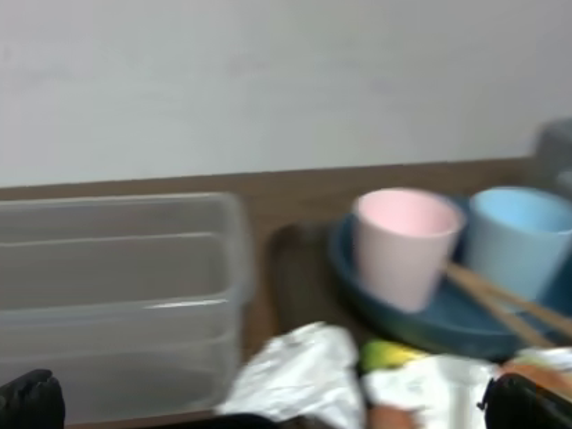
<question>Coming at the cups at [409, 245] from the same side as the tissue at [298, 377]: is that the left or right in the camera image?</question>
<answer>left</answer>
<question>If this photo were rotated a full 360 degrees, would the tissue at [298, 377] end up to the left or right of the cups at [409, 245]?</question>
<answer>left</answer>
